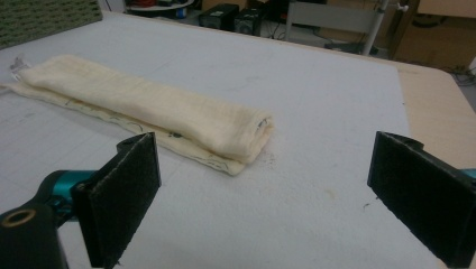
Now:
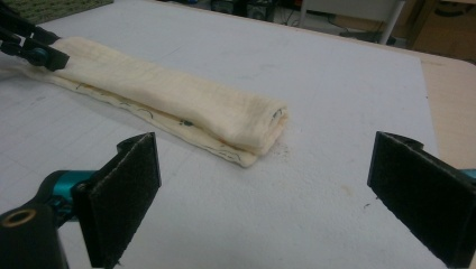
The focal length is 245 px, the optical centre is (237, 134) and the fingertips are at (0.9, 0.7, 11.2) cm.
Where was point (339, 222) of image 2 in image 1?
[323, 224]
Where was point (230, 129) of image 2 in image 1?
[218, 139]
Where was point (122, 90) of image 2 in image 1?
[113, 104]
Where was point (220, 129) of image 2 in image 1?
[209, 140]
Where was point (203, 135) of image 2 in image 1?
[192, 146]
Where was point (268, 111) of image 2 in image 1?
[254, 121]
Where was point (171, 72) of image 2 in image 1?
[160, 86]
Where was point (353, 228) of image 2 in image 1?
[336, 229]
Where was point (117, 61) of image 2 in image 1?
[106, 76]
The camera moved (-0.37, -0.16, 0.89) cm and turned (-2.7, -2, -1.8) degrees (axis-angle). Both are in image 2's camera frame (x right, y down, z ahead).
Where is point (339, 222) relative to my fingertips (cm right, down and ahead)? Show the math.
Same point in image 1: (323, 224)
Lens distortion: small
Without the rotation = (323, 224) rotated by (2.7, 2, 1.8) degrees = (329, 215)
Disparity in x = 329 - 339 = -10 px
Pixels from centre = 329 - 237 = 92 px
Depth = (focal length * move right - pixels from centre * move ahead) / disparity = (245 * (-0.37) - 92 * 0.89) / (-10) = (-90.65 - 81.88) / (-10) = -172.53 / (-10) = 17.3 cm
Right of the camera = (x - centre x) * depth / focal length = (339 - 237) * 17.3 / 245 = 7.2 cm
Down from the camera = (y - centre y) * depth / focal length = (222 - 134) * 17.3 / 245 = 6.2 cm
From the fingertips = (right, down, depth) - fingertips = (7.2, 6.2, 17.3) - (0.9, 0.7, 11.2) = (6.3, 5.5, 6.1) cm
Between the fingers? no
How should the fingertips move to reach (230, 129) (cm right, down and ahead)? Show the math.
Same point in image 1: (218, 139)
Lens distortion: small
Without the rotation = (218, 139) rotated by (2.7, 2, 1.8) degrees = (227, 127)
Disparity in x = 227 - 230 = -3 px, too small to triangulate
Estimated depth: about 20.2 cm
Right of the camera = (x - centre x) * depth / focal length = (230 - 237) * 20.2 / 245 = -0.6 cm
Down from the camera = (y - centre y) * depth / focal length = (129 - 134) * 20.2 / 245 = -0.4 cm
From the fingertips = (right, down, depth) - fingertips = (-0.6, -0.4, 20.2) - (0.9, 0.7, 11.2) = (-1.5, -1.1, 9.0) cm
Between the fingers? no
